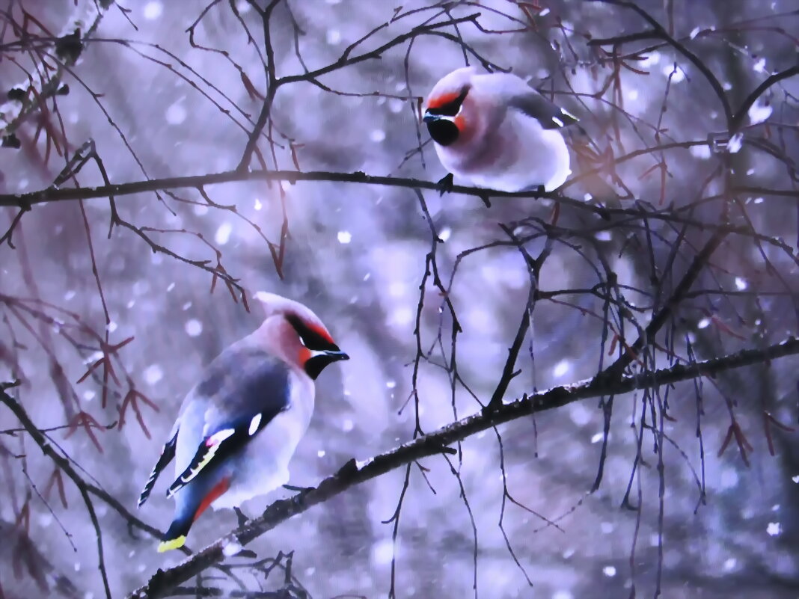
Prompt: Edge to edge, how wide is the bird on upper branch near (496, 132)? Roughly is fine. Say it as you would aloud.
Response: seven centimetres

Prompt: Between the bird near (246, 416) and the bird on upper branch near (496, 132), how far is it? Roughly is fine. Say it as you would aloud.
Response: twenty-three centimetres

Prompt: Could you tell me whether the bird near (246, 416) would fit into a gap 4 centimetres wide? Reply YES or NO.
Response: NO

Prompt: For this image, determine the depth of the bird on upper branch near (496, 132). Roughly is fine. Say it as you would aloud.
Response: seventy centimetres

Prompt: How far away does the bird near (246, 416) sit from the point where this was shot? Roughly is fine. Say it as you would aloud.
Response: sixty-nine centimetres

